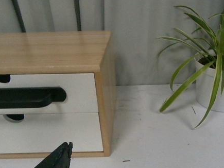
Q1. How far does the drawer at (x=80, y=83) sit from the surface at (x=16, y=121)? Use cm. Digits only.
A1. 15.3

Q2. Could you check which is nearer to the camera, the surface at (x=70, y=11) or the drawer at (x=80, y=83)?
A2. drawer at (x=80, y=83)

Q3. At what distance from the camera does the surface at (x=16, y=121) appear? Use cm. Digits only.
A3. 39.6

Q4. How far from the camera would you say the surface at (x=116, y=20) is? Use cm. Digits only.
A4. 60.7

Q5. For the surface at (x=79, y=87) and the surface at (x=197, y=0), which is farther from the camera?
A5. surface at (x=197, y=0)

